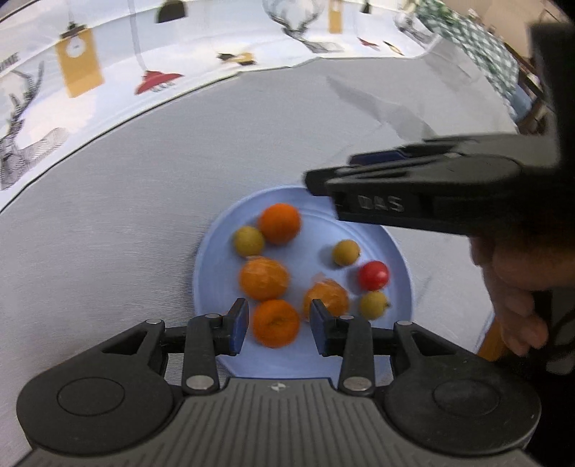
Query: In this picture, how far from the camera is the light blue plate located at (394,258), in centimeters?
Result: approx. 25.5 centimeters
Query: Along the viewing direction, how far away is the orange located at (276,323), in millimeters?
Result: approx. 191 millimeters
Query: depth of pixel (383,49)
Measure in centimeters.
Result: approx. 62.1 centimeters
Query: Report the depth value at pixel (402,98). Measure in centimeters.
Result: approx. 47.4 centimeters
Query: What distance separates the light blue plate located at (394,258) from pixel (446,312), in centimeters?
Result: approx. 10.1 centimeters
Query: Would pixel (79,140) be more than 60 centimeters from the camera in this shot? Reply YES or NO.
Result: NO
